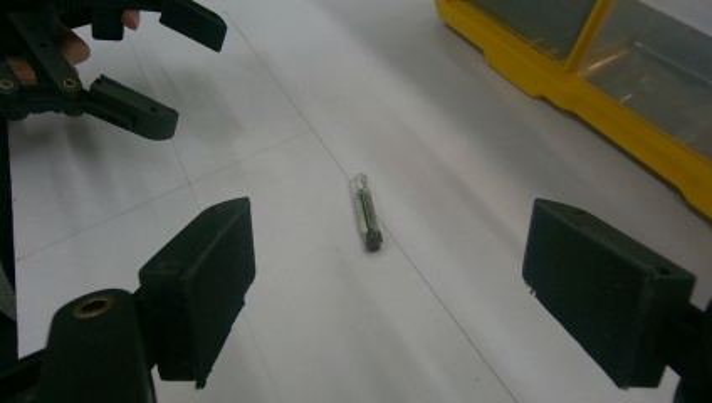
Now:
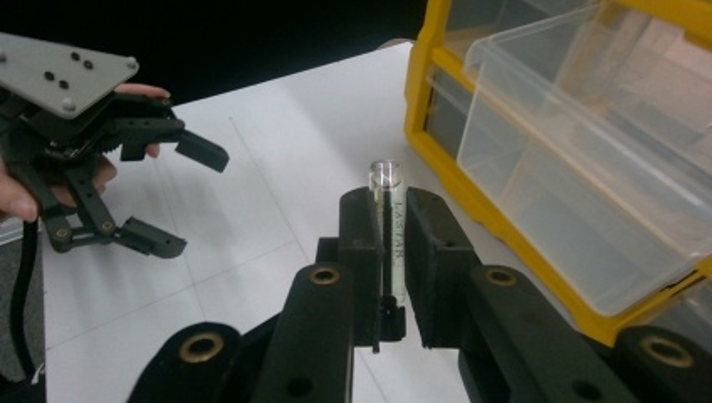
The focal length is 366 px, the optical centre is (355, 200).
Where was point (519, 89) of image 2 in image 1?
out of view
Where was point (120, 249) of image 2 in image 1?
[102, 150]
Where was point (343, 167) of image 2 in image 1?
[363, 52]
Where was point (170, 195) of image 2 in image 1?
[160, 93]
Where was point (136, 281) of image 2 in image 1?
[123, 182]
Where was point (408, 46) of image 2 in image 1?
out of view
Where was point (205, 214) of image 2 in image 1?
[201, 109]
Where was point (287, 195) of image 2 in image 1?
[298, 84]
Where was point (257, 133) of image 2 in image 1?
[259, 25]
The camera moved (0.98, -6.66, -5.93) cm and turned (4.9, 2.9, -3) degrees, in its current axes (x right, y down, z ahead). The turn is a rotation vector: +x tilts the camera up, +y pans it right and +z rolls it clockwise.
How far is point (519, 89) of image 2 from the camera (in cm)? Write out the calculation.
In image 1: out of view, so can't triangulate
Depth by eye ≈ 15.2 cm
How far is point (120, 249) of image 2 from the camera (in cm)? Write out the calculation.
In image 1: (102, 150)
Lens distortion: small
Without the rotation = (102, 150) rotated by (-4.9, -2.9, 3) degrees = (79, 166)
Disparity in y = 166 - 249 = -83 px
Pixels from centre = 166 - 200 = -34 px
Depth = (focal length × move down - pixels from centre × move ahead) / disparity = (366 × (-6.66) - (-34) × (-5.93)) / (-83) = (-2437.56 - 201.62) / (-83) = -2639.18 / (-83) = 31.8 cm
